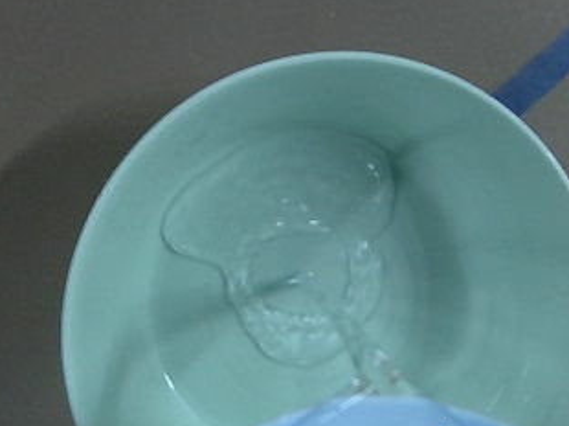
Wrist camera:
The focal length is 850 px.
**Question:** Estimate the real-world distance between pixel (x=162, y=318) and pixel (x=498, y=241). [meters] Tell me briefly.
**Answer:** 0.086 m or so.

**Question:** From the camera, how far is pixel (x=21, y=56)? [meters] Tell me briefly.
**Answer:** Approximately 0.213 m.

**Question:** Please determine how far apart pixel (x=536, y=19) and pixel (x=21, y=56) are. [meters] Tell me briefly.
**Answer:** I get 0.136 m.

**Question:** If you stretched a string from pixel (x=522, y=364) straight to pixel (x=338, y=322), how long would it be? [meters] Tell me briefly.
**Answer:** Around 0.047 m.

